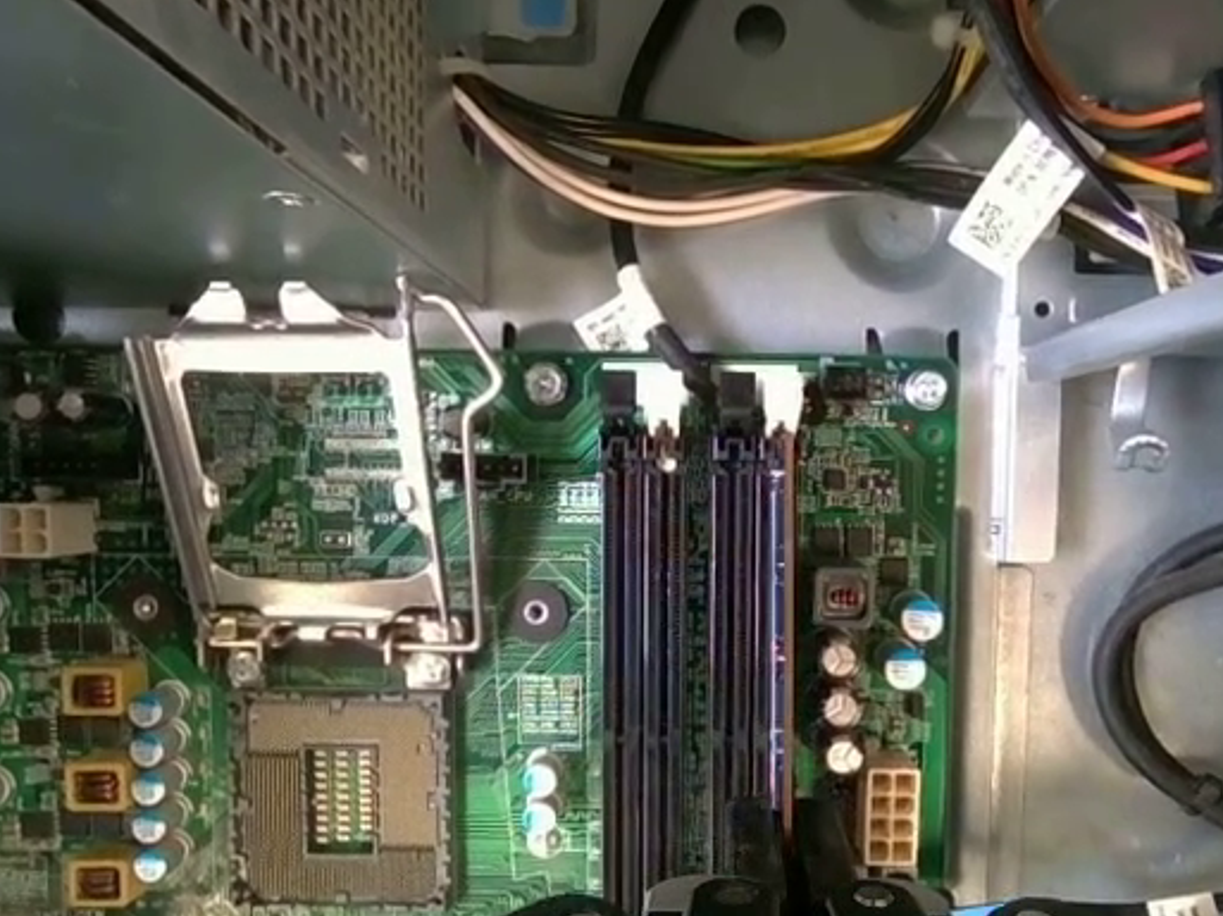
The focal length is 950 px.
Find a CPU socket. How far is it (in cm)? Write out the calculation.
Location: (334, 797)
Opposite edges: (237, 800), (447, 800)
Apparent size = 447 - 237 = 210 px
Real size ≈ 4.0 cm
Distance = focal length * real size / apparent size = 950 * 4.0 / 210 = 18.1 cm
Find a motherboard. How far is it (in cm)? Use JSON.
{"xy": [873, 502], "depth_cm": 18.1}
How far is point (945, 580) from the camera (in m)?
0.18
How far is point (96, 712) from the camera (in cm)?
17.2
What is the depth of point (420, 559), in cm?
17.9
